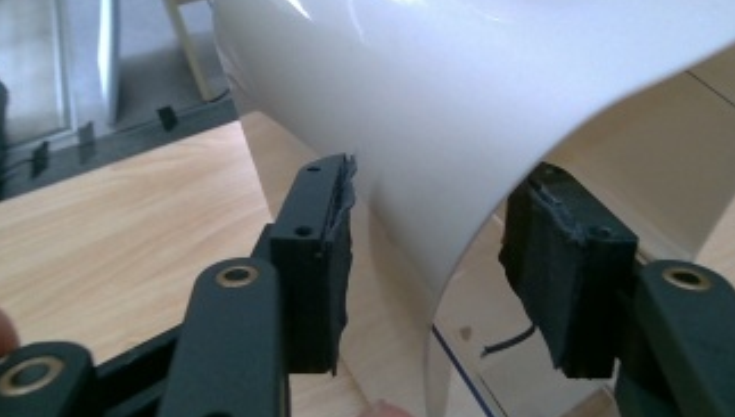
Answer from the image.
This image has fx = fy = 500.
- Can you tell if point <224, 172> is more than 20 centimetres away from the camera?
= Yes
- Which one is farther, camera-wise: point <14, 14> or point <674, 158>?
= point <14, 14>
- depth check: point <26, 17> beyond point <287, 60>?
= Yes
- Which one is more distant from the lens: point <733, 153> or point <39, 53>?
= point <39, 53>
